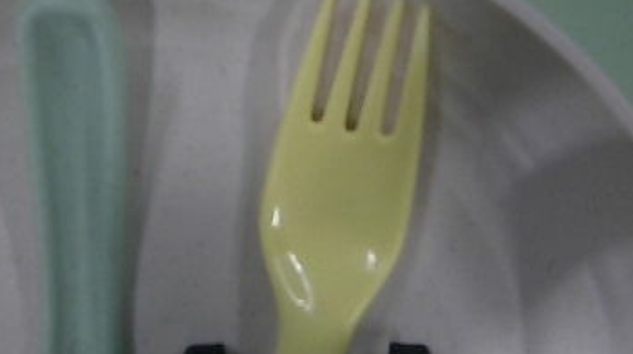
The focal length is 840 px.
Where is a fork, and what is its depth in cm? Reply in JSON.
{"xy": [342, 168], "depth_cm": 14.0}
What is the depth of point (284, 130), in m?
0.14
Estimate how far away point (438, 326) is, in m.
0.15
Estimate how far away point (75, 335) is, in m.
0.15
